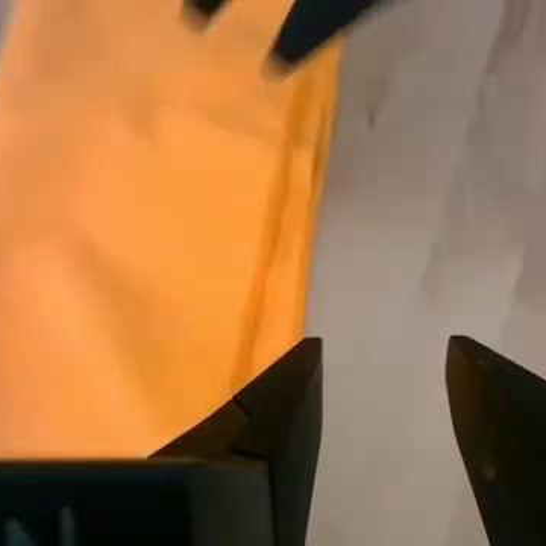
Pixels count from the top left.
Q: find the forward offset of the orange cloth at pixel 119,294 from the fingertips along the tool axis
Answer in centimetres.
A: ~10 centimetres.
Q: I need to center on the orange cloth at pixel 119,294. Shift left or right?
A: Left.
